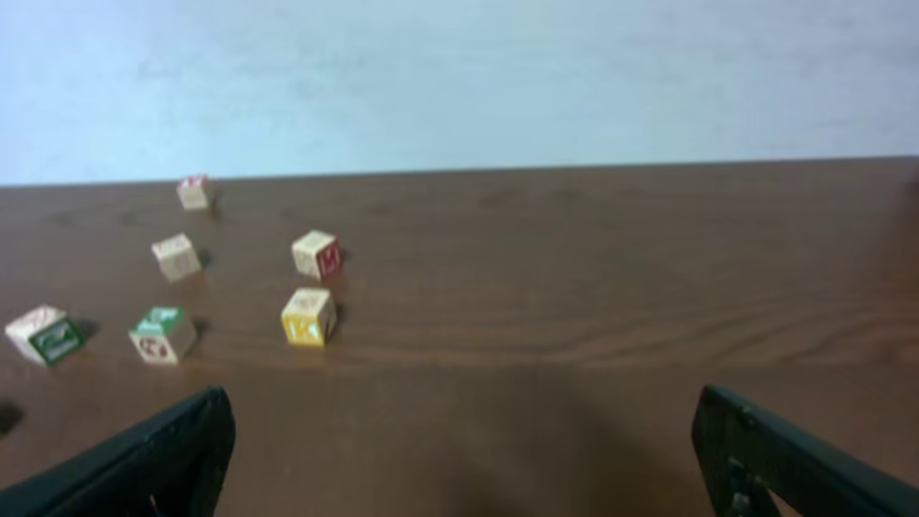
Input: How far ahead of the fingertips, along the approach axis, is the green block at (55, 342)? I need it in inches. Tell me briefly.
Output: Looks like 8.8 inches.
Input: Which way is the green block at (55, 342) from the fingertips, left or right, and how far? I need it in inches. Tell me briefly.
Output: About 12.3 inches to the left, I think.
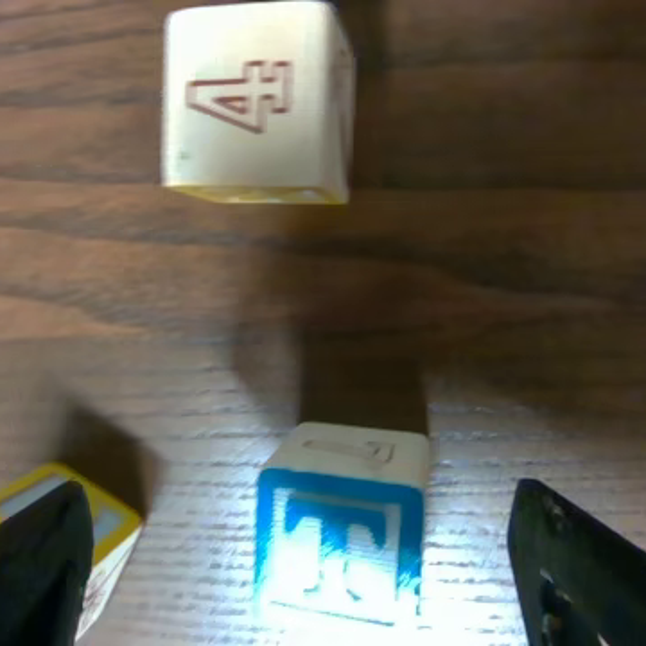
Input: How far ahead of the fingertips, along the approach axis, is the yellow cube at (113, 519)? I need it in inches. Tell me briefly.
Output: Looks like 1.4 inches.
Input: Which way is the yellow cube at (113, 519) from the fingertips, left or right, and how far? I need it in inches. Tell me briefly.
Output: About 1.7 inches to the left, I think.
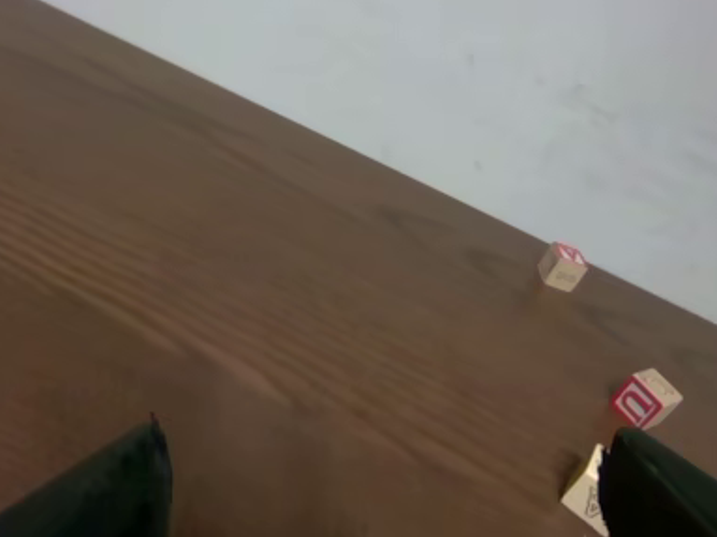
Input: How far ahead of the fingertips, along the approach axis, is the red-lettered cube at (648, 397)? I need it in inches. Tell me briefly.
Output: Looks like 10.0 inches.
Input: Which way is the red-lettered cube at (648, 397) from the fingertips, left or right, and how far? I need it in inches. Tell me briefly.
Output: About 7.0 inches to the right, I think.
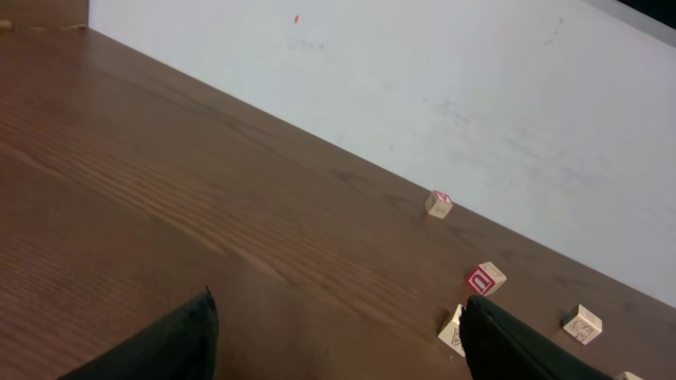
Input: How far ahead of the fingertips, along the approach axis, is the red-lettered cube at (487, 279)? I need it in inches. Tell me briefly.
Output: Looks like 10.0 inches.
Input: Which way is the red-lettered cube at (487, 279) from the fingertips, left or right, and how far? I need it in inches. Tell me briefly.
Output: About 7.0 inches to the right, I think.
